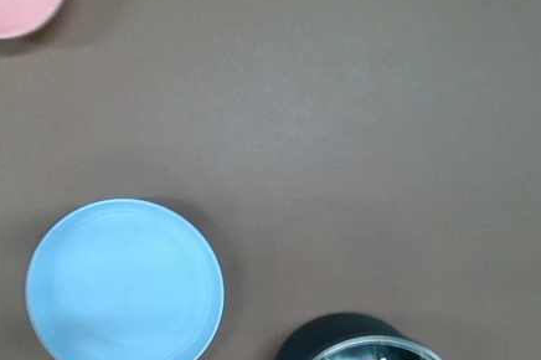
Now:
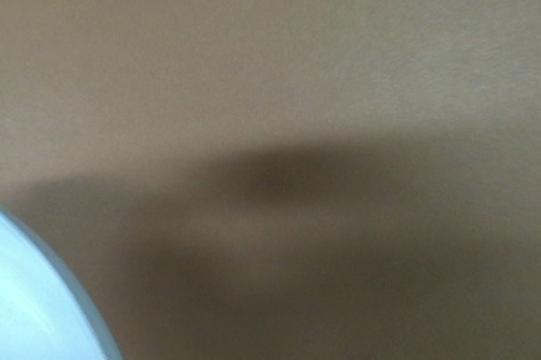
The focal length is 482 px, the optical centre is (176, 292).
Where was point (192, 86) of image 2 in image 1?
[179, 122]
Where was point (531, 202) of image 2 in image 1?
[335, 180]
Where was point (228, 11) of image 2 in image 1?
[199, 87]
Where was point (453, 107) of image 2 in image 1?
[302, 138]
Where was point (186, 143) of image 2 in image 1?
[174, 151]
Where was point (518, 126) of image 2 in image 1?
[327, 147]
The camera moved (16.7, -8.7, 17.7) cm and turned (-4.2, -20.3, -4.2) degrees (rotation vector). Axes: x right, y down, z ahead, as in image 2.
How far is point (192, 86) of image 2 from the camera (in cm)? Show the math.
Same point in image 1: (179, 122)
Lens distortion: small
Without the rotation = (179, 122) rotated by (4.2, 20.3, 4.2) degrees = (376, 74)
Parallax in x = 376 - 192 = 184 px
Pixels from centre = 376 - 176 = 200 px
Depth = (focal length * move right - pixels from centre * move ahead) / parallax = (482 * 16.7 - 200 * 17.7) / 184 = (8049.4 - 3540) / 184 = 4509.4 / 184 = 24.5 cm
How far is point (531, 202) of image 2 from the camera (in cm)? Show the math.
Same point in image 1: (335, 180)
Lens distortion: small
Without the rotation = (335, 180) rotated by (4.2, 20.3, 4.2) degrees = (579, 135)
Parallax in y = 135 - 202 = -67 px
Pixels from centre = 135 - 292 = -157 px
Depth = (focal length * move down - pixels from centre * move ahead) / parallax = (482 * (-8.7) - (-157) * 17.7) / (-67) = (-4193.4 - (-2778.9)) / (-67) = -1414.5 / (-67) = 21.1 cm
